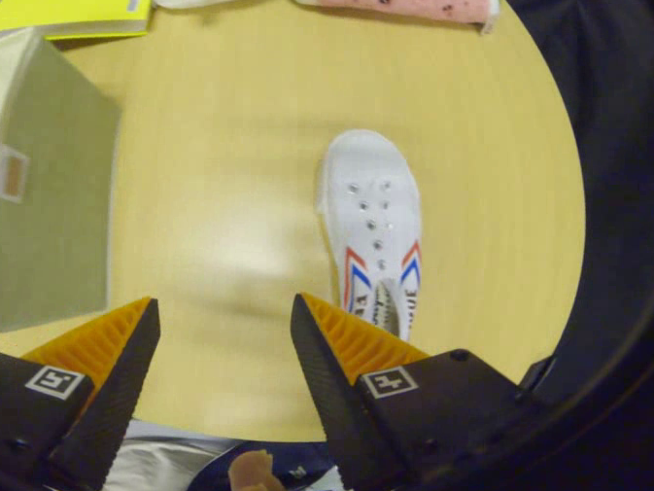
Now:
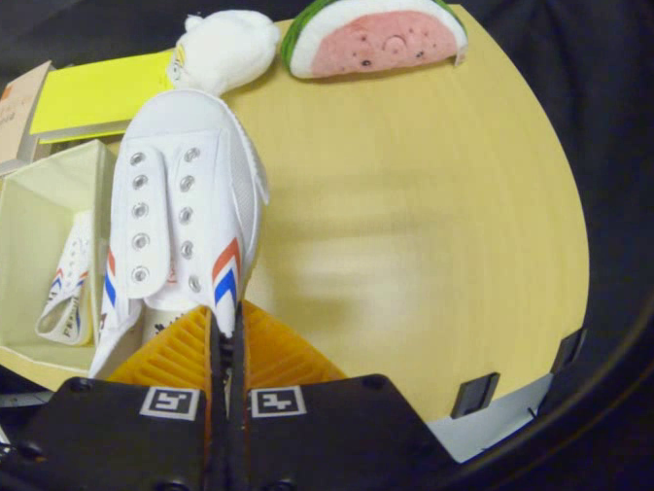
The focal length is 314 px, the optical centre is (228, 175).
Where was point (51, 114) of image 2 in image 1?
[8, 14]
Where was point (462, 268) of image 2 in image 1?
[458, 261]
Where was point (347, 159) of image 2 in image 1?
[341, 99]
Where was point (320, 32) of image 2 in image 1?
out of view
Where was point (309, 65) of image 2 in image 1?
out of view
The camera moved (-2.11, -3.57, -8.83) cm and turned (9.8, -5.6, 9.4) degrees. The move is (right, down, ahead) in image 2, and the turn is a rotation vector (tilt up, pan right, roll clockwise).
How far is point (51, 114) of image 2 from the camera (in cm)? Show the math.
Same point in image 1: (8, 14)
Lens distortion: too large to triangulate
Depth ≈ 47.2 cm
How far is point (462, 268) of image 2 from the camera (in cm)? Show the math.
Same point in image 1: (458, 261)
Lens distortion: too large to triangulate
Depth ≈ 27.7 cm
